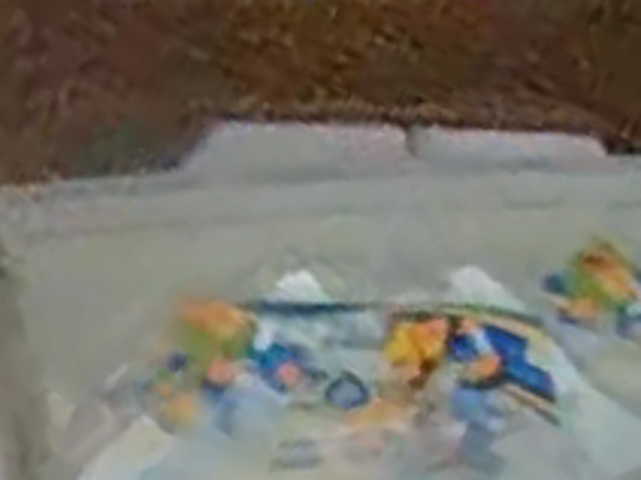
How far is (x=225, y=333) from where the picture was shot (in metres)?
0.757

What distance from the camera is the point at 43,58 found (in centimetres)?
82.9

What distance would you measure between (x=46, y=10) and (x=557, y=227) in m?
0.234

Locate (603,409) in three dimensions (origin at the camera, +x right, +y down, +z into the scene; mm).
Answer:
(106, 64, 727)

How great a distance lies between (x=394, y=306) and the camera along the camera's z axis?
2.549 feet

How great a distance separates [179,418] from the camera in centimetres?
73.7

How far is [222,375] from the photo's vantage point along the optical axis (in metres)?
0.748

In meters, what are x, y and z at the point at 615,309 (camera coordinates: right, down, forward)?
(0.119, 0.028, 0.786)

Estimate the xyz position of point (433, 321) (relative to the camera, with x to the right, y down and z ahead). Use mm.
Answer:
(45, 33, 776)

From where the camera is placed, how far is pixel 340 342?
30.02 inches

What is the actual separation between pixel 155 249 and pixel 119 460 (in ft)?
0.297

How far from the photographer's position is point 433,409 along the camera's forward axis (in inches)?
29.16

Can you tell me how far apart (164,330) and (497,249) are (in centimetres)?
14.2

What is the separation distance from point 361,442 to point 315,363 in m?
0.041

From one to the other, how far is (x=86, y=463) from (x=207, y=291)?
0.289 feet

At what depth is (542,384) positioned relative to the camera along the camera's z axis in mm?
747

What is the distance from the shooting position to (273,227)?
784mm
